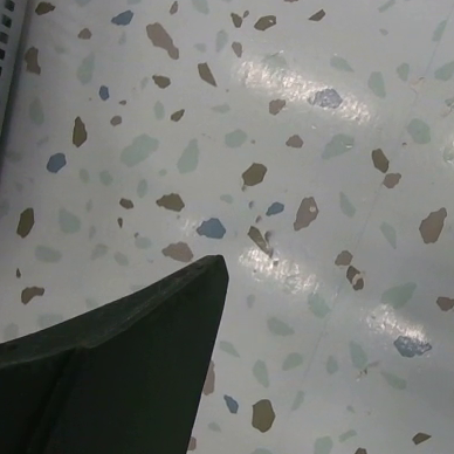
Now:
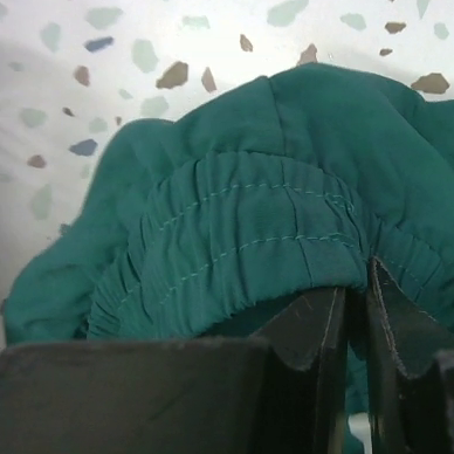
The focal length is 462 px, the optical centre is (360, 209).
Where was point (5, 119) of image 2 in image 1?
[63, 1]
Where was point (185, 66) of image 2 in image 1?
out of view
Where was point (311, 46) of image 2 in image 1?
out of view
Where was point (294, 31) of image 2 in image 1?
out of view
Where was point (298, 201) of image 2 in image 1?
out of view
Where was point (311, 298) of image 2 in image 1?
on the gripper
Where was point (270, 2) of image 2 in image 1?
out of view
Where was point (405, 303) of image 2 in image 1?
on the gripper
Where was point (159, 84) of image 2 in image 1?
out of view
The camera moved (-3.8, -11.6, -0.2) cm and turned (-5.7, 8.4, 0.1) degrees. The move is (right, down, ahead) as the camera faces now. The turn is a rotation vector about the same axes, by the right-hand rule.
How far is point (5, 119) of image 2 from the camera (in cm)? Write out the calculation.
In image 1: (63, 1)
Lens distortion: too large to triangulate
Depth ≈ 25.7 cm
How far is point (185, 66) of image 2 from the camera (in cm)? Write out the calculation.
In image 1: out of view, so can't triangulate
Depth ≈ 25.0 cm
